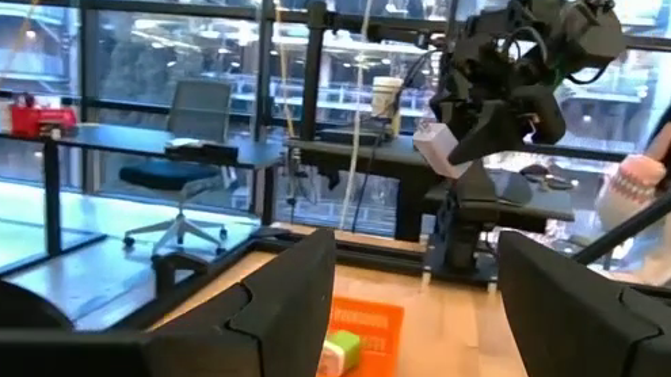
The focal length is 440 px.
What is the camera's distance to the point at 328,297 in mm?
99

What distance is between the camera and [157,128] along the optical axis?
12.209ft

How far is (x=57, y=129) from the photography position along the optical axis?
94.04 inches

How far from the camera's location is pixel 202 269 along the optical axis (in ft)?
2.183

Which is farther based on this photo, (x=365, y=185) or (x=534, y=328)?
(x=365, y=185)

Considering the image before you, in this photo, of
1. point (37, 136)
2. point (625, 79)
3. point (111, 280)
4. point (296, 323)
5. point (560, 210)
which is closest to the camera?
point (296, 323)

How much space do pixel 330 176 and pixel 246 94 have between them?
88.80 inches

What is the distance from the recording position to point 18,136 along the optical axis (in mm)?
2320

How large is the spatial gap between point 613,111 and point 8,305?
369.1 centimetres

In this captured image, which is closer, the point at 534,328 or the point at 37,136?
the point at 534,328

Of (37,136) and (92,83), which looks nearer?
(37,136)

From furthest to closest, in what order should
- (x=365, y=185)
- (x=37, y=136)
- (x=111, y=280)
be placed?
(x=111, y=280) → (x=37, y=136) → (x=365, y=185)

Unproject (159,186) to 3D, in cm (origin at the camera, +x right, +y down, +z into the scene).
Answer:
(-106.5, -1.5, 277.6)

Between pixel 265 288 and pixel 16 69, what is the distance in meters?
4.637

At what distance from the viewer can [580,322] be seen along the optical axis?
0.067m

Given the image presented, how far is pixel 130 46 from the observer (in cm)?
365.4

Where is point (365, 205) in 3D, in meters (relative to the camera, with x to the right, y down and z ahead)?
(0.090, 0.049, 1.284)

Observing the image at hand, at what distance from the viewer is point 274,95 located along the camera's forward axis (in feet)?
11.620

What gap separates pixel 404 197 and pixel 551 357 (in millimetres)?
1101

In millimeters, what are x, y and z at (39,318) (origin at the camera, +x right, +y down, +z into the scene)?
(-163, 71, 259)

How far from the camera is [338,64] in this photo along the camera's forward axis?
3.305 m

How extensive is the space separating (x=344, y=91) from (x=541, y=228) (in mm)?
2485

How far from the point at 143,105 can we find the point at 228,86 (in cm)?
83.5
